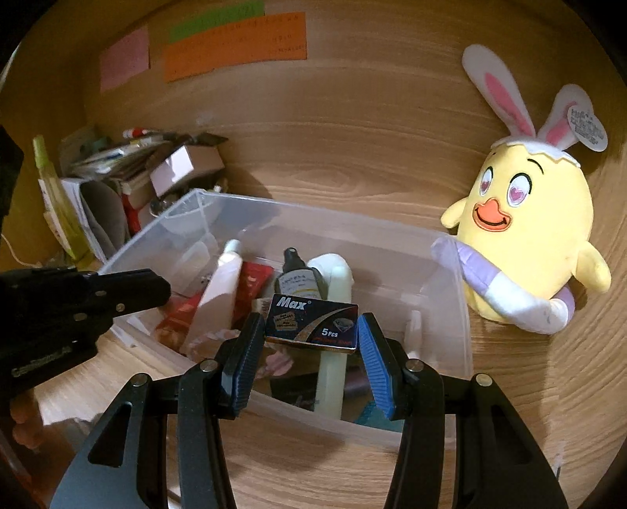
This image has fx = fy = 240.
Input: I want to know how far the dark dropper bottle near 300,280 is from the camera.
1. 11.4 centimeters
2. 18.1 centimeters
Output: 2. 18.1 centimeters
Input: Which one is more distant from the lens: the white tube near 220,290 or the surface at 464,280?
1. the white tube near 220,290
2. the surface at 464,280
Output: 1. the white tube near 220,290
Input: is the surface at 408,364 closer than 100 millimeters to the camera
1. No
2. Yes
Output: 2. Yes
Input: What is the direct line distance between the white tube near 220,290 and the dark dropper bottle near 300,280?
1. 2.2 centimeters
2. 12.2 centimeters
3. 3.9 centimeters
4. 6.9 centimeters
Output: 4. 6.9 centimeters
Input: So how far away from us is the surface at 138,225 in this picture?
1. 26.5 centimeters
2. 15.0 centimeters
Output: 1. 26.5 centimeters
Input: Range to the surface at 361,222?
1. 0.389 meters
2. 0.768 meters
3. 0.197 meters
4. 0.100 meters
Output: 3. 0.197 meters
